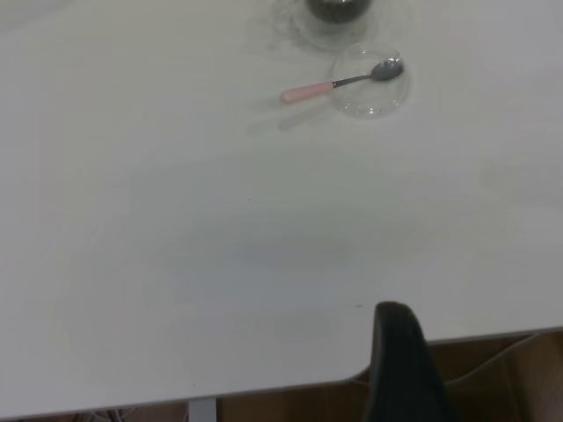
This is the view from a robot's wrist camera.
The distance from the point at (146, 224) to the pink spoon @ (334, 84) is 0.241 metres.
The pink spoon @ (334, 84) is at a depth of 0.567 metres.
The distance from the camera to the point at (146, 224) is 0.516 metres.
The photo places the point at (184, 131) at a depth of 0.557 metres.
The range from the camera to the point at (173, 130) is 0.558 metres.
Of the point at (274, 95) and the point at (332, 371), the one farther from the camera is the point at (274, 95).
The estimated depth of the point at (389, 121) from the camera is 0.546 metres.
